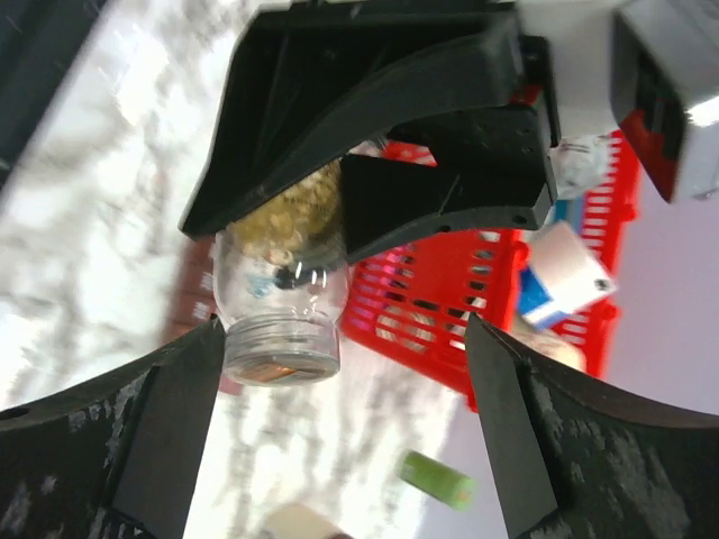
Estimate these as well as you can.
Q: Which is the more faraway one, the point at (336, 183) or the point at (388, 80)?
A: The point at (336, 183)
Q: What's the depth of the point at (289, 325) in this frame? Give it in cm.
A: 14.4 cm
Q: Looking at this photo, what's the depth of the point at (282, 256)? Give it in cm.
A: 15.0 cm
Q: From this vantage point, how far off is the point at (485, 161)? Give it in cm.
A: 17.2 cm
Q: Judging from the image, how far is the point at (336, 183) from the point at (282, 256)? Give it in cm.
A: 5.1 cm
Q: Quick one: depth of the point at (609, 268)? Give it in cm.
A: 61.2 cm
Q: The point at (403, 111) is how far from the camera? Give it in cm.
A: 13.1 cm
